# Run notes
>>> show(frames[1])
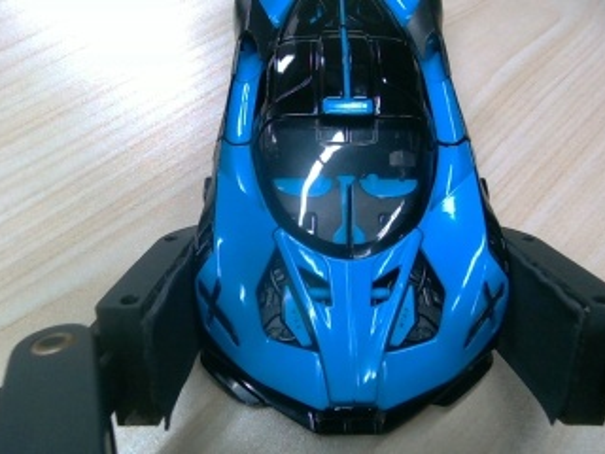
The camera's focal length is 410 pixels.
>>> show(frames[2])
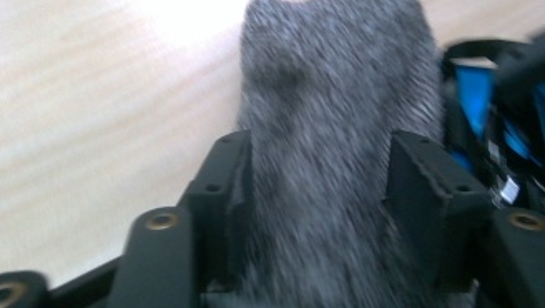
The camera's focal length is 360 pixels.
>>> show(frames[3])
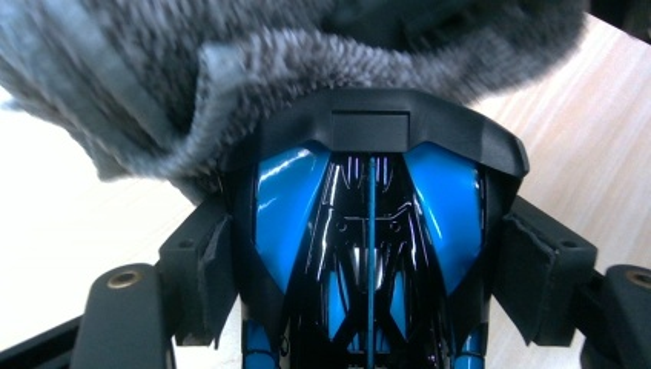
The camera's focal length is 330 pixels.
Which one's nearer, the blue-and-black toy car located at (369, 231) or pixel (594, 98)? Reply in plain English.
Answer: The blue-and-black toy car located at (369, 231) sits closer.
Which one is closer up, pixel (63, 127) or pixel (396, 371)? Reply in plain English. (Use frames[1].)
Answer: Looks like pixel (396, 371).
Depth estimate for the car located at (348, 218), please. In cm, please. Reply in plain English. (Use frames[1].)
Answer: I'd say 8.2 centimetres.
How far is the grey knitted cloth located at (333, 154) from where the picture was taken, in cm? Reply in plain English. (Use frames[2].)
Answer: Maybe 9.7 centimetres.
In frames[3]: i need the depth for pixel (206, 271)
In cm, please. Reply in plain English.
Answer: Its depth is about 6.4 centimetres.
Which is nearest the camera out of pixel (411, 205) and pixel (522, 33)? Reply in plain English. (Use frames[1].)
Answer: Pixel (411, 205) is the nearer one.
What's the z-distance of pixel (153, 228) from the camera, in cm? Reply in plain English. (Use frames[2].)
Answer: About 6.4 centimetres.
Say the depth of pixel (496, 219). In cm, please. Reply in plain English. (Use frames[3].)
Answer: 7.5 centimetres or so.
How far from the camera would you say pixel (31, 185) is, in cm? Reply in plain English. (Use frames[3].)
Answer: 19.6 centimetres or so.
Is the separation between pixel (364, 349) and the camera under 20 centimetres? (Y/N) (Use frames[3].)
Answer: Y
